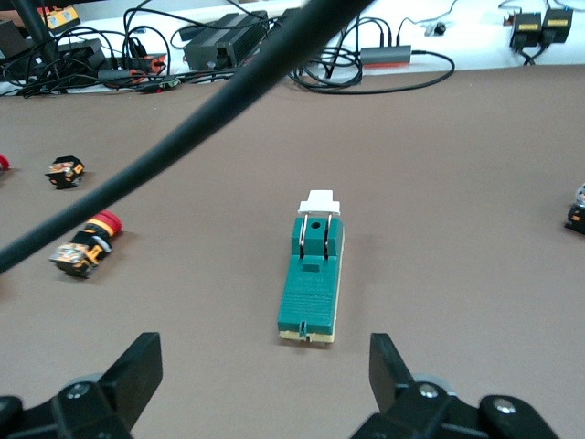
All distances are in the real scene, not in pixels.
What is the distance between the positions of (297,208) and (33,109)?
71.8 centimetres

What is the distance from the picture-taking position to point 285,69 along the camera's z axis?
2.93 inches

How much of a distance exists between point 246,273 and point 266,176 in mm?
160

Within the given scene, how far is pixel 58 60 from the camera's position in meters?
0.812

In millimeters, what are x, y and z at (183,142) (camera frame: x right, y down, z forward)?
(-32, -24, 102)

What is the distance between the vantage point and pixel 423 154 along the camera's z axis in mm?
458

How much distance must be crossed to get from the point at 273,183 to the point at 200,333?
214 millimetres

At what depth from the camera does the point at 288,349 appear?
0.959 feet

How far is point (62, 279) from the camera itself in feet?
1.268

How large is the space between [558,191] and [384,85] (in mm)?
338

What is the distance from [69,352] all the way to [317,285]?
0.769 feet

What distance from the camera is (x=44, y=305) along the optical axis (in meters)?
0.363

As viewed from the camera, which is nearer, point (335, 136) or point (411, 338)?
point (411, 338)

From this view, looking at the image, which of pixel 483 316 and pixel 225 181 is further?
pixel 225 181

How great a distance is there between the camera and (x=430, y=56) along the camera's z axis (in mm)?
677

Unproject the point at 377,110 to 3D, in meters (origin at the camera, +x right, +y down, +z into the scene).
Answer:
(0.131, -0.179, 0.557)

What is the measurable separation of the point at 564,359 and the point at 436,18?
857mm

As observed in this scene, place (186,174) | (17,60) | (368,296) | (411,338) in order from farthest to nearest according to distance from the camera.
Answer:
(17,60) > (186,174) > (368,296) > (411,338)

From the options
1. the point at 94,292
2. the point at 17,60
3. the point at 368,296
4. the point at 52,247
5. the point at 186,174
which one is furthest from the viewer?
the point at 17,60

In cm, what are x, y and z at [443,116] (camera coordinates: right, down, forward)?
(21.8, -15.7, 51.7)

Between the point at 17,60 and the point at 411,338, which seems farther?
the point at 17,60

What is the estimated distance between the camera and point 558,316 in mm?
279

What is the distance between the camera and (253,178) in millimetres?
472
